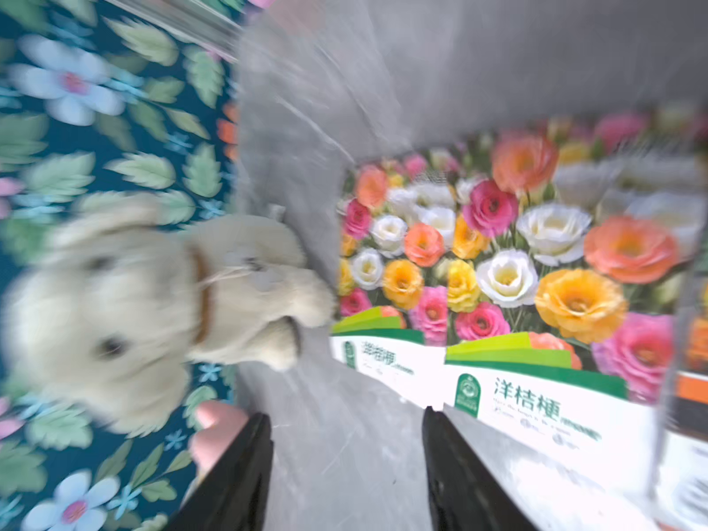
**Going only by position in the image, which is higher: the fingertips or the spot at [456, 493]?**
the fingertips

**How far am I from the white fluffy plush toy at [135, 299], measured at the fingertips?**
0.16 m

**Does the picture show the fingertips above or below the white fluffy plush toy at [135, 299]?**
below

